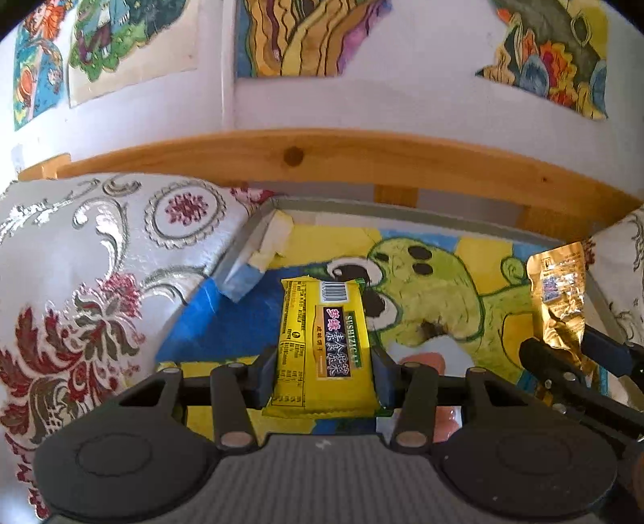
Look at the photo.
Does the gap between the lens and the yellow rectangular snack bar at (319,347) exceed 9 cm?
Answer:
yes
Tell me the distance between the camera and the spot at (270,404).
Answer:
around 12.4 cm
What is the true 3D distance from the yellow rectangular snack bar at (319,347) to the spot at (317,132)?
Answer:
around 21.7 cm
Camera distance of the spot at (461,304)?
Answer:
around 23.8 cm
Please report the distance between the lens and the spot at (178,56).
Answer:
around 26.6 cm
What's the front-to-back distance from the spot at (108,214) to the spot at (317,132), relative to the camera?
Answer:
around 8.2 cm
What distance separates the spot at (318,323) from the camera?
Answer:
around 15.4 cm
